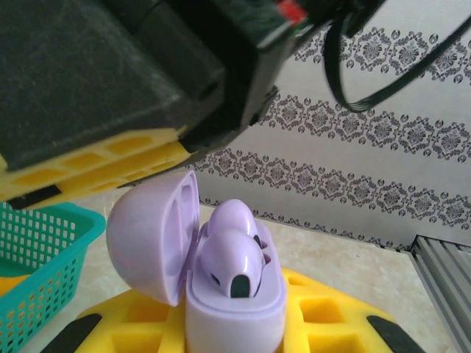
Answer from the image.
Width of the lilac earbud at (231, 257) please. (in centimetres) I'd say 1.3 centimetres.
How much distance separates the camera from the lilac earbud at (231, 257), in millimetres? The depth is 54 millimetres.
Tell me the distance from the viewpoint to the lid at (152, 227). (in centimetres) Looks like 5.5 centimetres.
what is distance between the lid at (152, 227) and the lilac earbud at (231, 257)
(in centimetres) Estimated: 1.6 centimetres.
